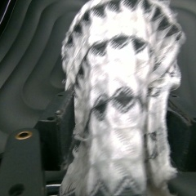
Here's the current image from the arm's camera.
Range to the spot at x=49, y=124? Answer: ~3.0 in
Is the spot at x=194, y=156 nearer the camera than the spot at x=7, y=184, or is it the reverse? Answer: The spot at x=7, y=184
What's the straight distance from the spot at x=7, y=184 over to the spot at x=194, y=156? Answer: ~2.9 in
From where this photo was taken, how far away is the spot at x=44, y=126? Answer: ~3.0 in
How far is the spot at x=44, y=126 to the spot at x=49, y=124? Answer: ~0.1 in
